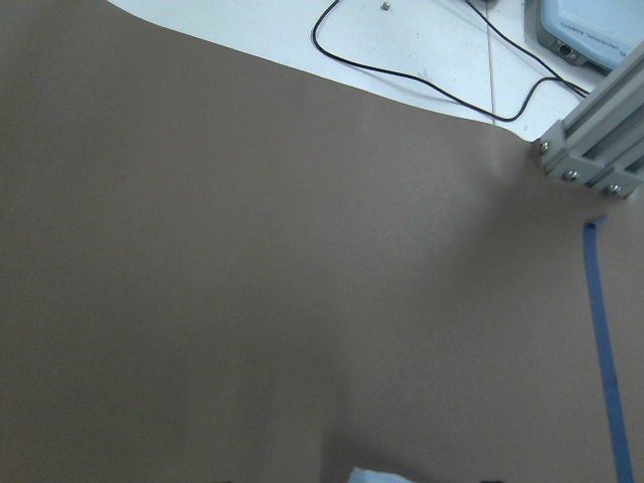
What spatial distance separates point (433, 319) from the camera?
0.248 m

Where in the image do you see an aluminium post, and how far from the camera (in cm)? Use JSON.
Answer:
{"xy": [594, 142], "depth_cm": 28.8}

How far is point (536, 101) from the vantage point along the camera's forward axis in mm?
540

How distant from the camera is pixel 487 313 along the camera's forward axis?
259 mm

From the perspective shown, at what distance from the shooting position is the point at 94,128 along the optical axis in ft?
0.815

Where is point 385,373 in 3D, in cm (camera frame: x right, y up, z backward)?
(3.1, -6.3, -22.7)

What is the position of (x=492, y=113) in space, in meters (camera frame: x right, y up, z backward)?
(0.185, 0.143, -0.510)

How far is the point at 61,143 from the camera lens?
0.785 feet

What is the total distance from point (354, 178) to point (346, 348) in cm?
10.3

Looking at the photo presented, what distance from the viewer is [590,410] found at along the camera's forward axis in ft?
0.811

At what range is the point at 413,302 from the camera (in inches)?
9.84

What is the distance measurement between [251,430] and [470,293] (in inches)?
5.48

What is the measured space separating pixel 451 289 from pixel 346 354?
0.074m

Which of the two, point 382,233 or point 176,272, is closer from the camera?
point 176,272

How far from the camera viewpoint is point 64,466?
177 millimetres

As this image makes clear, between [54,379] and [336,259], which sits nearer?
[54,379]

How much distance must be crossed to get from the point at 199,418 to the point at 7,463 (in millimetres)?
71

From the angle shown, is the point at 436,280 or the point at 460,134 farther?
the point at 460,134
